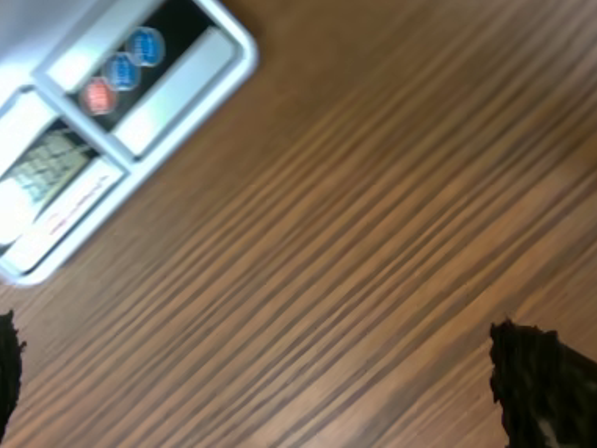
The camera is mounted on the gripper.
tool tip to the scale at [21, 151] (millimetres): 166
